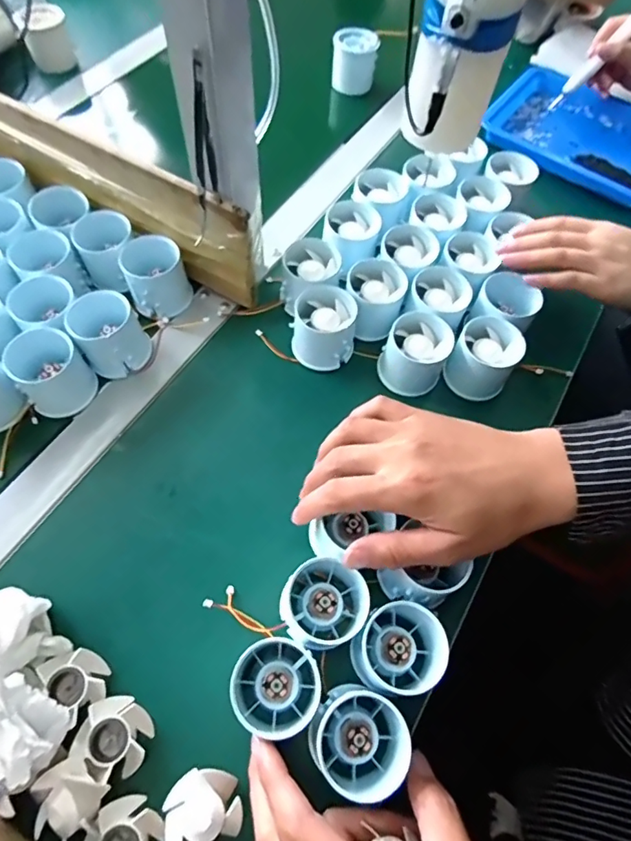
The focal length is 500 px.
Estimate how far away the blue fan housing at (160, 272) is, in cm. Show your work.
Opposite edges: (139, 236), (172, 318)
True size ≈ 8.1 cm
Size in the image = √((172 - 139)² + (318 - 236)²) = 88 px
Depth = focal length · true size / size in the image = 500 · 8.1 / 88 = 46.0 cm
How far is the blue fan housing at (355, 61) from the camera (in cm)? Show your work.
Opposite edges: (355, 27), (355, 96)
True size ≈ 8.8 cm
Size in the image = 96 - 27 = 69 px
Depth = focal length · true size / size in the image = 500 · 8.8 / 69 = 63.8 cm
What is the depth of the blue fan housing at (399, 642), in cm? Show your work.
Opposite edges: (350, 648), (449, 648)
True size ≈ 6.4 cm
Size in the image = 449 - 350 = 99 px
Depth = focal length · true size / size in the image = 500 · 6.4 / 99 = 32.3 cm
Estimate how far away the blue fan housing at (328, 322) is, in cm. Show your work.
Opposite edges: (324, 284), (324, 372)
True size ≈ 7.6 cm
Size in the image = 372 - 284 = 88 px
Depth = focal length · true size / size in the image = 500 · 7.6 / 88 = 43.2 cm
